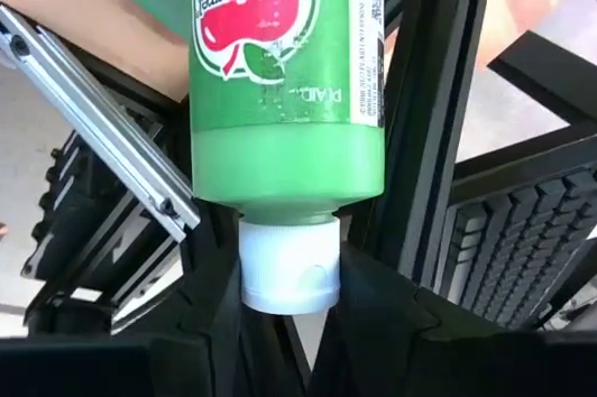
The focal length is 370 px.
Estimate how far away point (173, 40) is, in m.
0.22
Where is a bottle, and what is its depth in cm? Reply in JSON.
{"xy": [285, 61], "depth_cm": 8.0}
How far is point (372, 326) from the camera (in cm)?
7.8
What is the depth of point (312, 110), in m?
0.08
